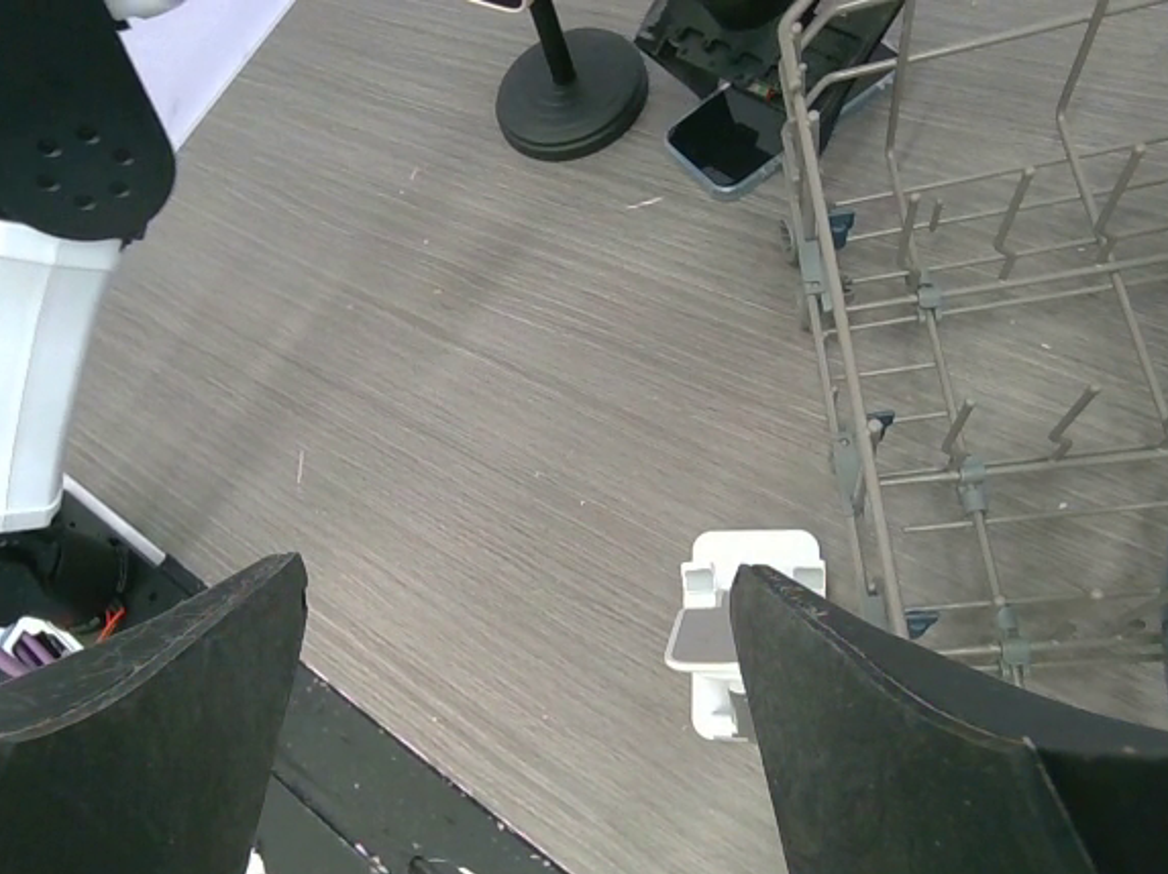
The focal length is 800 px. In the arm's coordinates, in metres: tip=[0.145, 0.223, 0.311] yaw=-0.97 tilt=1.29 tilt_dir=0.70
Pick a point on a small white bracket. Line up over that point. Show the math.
Small white bracket: pixel (706, 638)
Going straight down, the gripper lands at: (700, 736)
Gap right in the picture: about 0.015 m
Gap up in the picture: about 0.031 m
Picture right, in the arm's axes = (cos(yaw), sin(yaw)) = (cos(-0.97), sin(-0.97)) = (0.565, -0.825)
Picture up, in the arm's axes = (-sin(yaw), cos(yaw)) = (0.825, 0.565)
Move = gap right * picture right + gap up * picture up = 0.015 * (0.565, -0.825) + 0.031 * (0.825, 0.565) = (0.034, 0.005) m
New position = tip + move = (0.145, 0.223) + (0.034, 0.005) = (0.179, 0.228) m
Length of the move = sqrt(0.034^2 + 0.005^2) = 0.034 m
Lined up already (within 0.02 m)? 0.034 >= 0.02, so no
